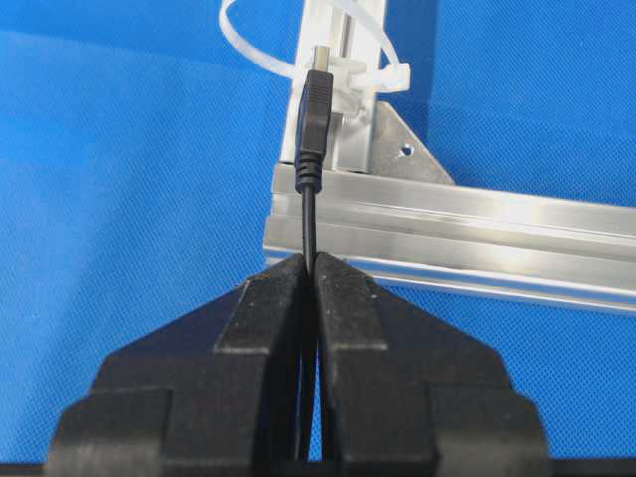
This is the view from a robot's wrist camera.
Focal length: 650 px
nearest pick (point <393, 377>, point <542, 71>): Point <393, 377>
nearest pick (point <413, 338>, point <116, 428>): Point <116, 428>
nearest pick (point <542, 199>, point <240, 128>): Point <542, 199>
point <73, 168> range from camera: 241 millimeters
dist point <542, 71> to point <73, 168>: 185 millimeters
